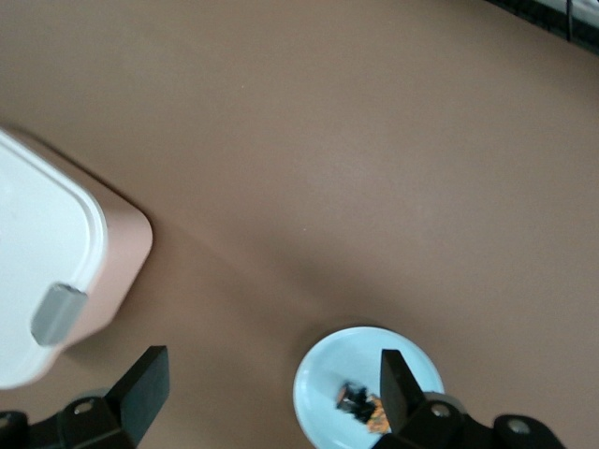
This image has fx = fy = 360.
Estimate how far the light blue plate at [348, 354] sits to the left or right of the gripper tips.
Right: 2.9 inches
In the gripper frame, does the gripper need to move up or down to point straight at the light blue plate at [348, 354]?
Down
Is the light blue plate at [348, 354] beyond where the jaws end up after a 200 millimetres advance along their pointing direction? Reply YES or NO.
YES
